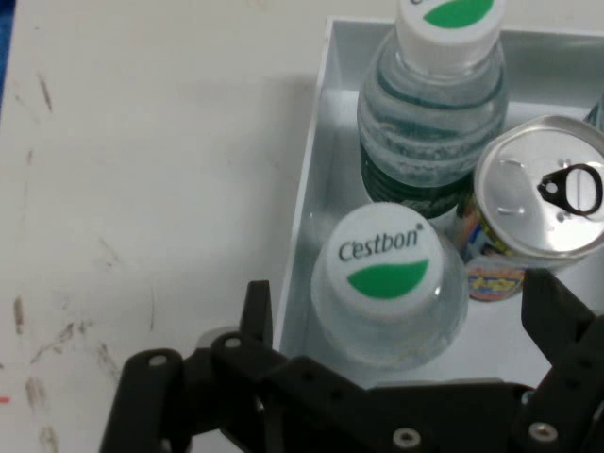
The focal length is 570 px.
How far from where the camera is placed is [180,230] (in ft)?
1.15

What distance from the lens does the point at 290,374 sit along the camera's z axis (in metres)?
0.11

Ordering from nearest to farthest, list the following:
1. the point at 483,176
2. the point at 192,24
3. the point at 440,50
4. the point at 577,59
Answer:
the point at 440,50, the point at 483,176, the point at 577,59, the point at 192,24

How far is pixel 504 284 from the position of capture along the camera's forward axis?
264 millimetres

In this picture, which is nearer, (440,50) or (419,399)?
(419,399)

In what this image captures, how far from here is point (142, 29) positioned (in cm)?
39.1

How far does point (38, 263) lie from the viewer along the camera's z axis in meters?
0.36

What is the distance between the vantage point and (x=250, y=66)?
0.37m

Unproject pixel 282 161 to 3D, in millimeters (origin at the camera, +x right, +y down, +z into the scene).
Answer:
(-12, -40, 351)

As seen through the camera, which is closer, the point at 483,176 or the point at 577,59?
the point at 483,176

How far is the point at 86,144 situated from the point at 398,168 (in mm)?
230

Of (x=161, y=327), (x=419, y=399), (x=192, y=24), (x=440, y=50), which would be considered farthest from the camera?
(x=192, y=24)

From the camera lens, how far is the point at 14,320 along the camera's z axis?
0.35 metres

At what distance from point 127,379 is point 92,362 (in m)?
0.24

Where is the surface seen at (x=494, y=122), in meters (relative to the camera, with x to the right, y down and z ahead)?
(0.070, -0.038, 0.208)

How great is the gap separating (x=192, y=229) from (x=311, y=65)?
129 millimetres

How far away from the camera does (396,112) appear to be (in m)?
0.20

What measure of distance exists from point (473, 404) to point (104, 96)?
33.7 centimetres

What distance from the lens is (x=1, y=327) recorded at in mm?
350

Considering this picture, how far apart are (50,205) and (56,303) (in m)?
0.06

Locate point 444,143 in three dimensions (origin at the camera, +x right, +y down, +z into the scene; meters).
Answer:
(0.052, -0.030, 0.211)

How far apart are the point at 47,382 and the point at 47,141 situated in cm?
15.4

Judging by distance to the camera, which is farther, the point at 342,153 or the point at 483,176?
the point at 342,153
